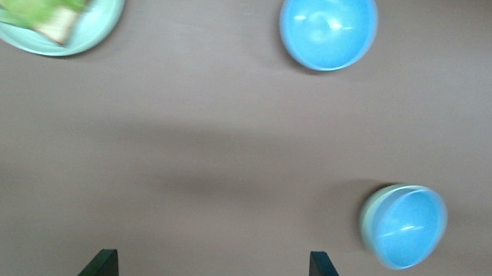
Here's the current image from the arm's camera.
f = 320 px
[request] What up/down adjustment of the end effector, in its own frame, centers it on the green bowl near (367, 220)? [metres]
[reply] down: 0.109
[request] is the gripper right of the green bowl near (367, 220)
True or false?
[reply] False.
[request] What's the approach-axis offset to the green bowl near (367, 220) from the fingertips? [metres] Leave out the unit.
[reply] 0.358
